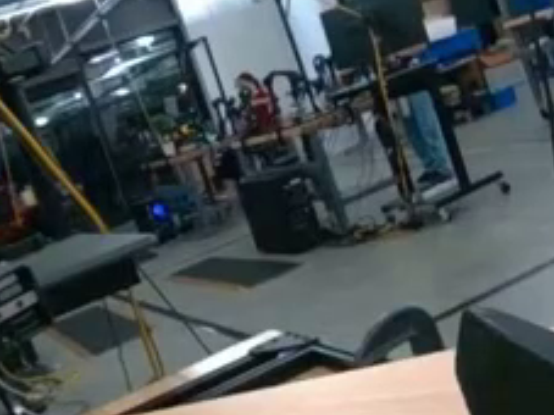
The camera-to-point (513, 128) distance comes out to 6.22 metres.
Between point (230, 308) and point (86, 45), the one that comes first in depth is point (230, 308).
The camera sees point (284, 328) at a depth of 3.91 metres.
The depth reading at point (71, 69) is 5.27 metres.
